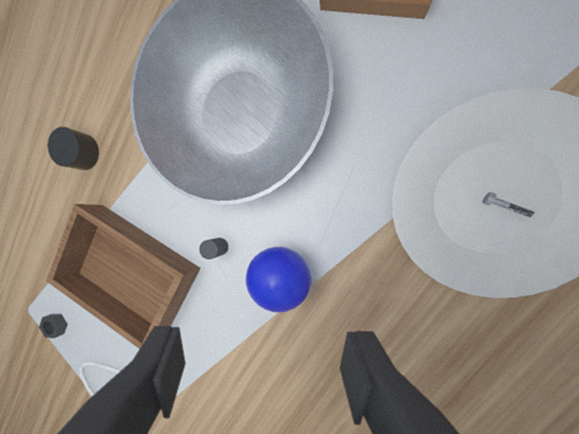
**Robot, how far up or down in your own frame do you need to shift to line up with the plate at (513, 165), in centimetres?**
Up 3.7 centimeters

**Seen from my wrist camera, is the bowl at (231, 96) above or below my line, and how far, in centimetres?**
Up 8.1 centimeters

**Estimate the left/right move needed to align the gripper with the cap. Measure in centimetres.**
Left 4.6 centimeters

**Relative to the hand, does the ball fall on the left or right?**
Right

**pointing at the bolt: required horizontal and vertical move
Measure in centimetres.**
Right 18.2 centimeters and up 1.1 centimeters

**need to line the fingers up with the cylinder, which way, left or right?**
Left

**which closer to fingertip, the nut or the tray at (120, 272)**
The tray

